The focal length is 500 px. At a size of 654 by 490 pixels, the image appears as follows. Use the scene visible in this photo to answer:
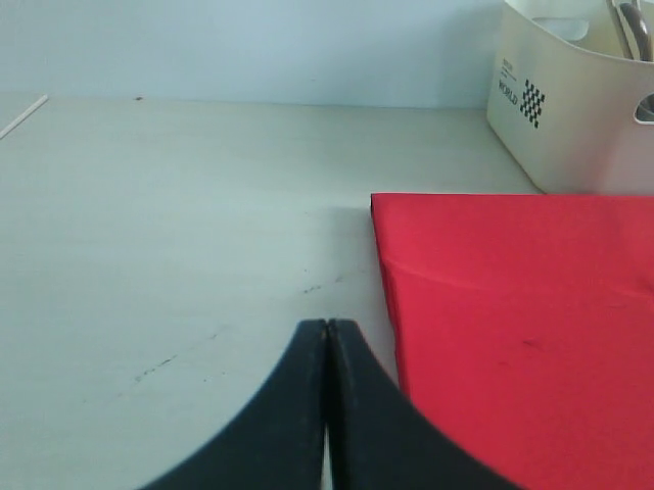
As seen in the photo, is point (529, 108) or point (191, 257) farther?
point (529, 108)

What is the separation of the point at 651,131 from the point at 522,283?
0.181m

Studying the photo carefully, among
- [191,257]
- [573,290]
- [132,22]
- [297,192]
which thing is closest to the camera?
[573,290]

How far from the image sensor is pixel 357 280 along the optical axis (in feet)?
1.255

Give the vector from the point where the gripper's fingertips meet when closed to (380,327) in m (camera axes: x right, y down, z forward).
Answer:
(0.036, 0.040, 0.225)

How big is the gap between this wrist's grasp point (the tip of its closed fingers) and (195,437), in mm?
193

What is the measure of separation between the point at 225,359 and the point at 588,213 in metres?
0.316

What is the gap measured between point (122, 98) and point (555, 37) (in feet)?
1.667

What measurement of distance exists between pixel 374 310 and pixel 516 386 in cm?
10.3

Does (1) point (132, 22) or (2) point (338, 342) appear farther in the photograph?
(1) point (132, 22)

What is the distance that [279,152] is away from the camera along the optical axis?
54.8 centimetres

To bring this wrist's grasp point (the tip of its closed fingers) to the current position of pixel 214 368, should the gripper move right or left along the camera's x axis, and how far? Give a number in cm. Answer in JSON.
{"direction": "left", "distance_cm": 7.1}

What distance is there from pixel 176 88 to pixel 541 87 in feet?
1.414

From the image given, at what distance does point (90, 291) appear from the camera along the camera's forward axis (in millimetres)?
366

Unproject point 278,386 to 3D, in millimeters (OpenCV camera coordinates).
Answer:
(-8, 28, 85)

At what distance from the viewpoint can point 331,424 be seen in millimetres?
100

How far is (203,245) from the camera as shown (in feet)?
1.352

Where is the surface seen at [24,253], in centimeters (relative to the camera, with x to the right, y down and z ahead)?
(-23.7, 2.5, 39.9)

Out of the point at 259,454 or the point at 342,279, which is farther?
the point at 342,279

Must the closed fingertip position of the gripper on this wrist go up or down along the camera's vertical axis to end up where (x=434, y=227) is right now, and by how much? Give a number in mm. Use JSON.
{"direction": "up", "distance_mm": 28}

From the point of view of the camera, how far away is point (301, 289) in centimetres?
37.3

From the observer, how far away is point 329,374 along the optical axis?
0.316 ft

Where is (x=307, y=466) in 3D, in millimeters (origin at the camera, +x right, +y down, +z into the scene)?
(-2, 30, 63)

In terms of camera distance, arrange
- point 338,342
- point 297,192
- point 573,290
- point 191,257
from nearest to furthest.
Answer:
1. point 338,342
2. point 573,290
3. point 191,257
4. point 297,192

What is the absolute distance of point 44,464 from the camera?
0.862ft

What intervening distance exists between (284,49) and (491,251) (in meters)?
0.372

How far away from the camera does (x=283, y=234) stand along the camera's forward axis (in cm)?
42.8
